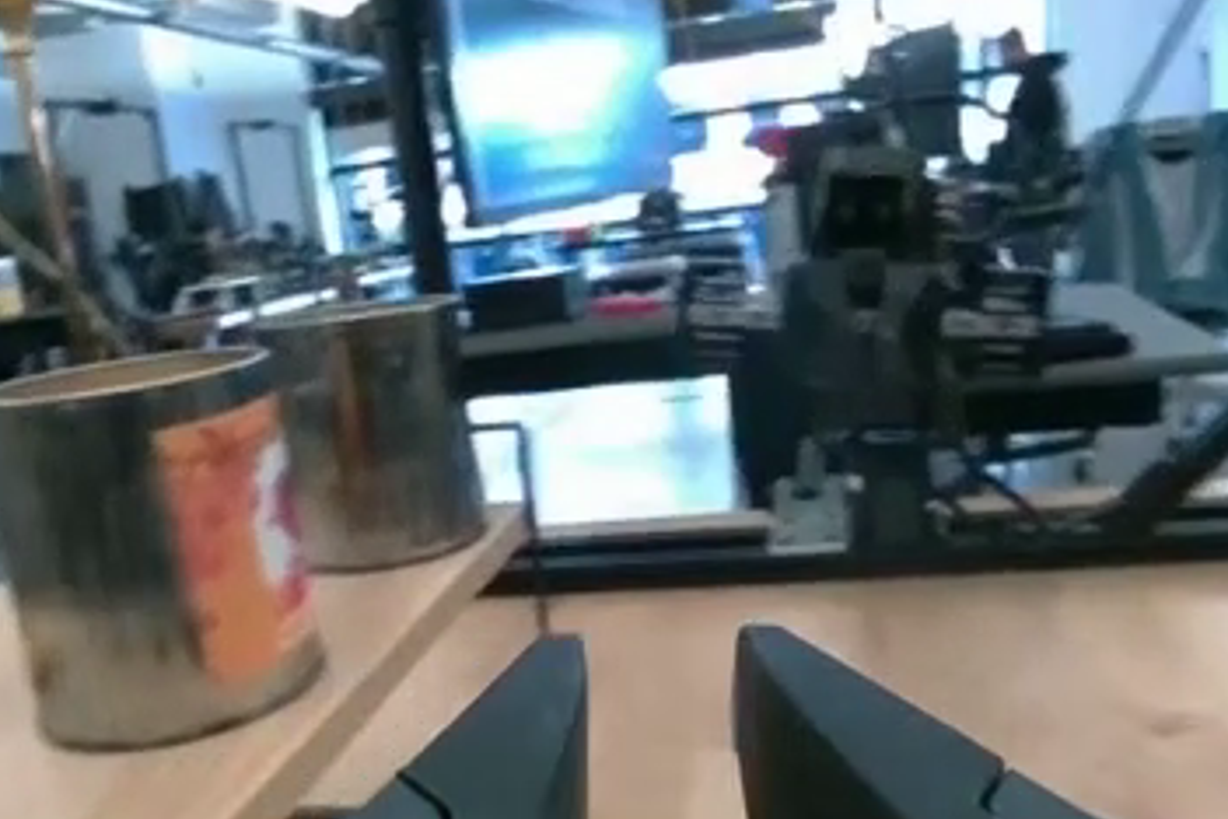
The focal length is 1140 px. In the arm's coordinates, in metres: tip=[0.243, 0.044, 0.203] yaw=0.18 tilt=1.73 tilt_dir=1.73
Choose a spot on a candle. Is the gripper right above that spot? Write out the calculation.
Candle: at (148, 544)
Where the gripper would land: below the picture
Gap right in the picture: about -0.106 m
Gap up in the picture: about 0.153 m
Picture right, in the arm's axes = (cos(yaw), sin(yaw)) = (cos(0.18), sin(0.18)) = (0.984, 0.179)
Picture up, in the arm's axes = (-sin(yaw), cos(yaw)) = (-0.179, 0.984)
Move = gap right * picture right + gap up * picture up = -0.106 * (0.984, 0.179) + 0.153 * (-0.179, 0.984) = (-0.132, 0.132) m
Target = tip + move = (0.243, 0.044) + (-0.132, 0.132) = (0.111, 0.176) m
Distance to move = sqrt((-0.132)^2 + 0.132^2) = 0.187 m
Lined up (within 0.02 m)? 0.187 >= 0.02, so no
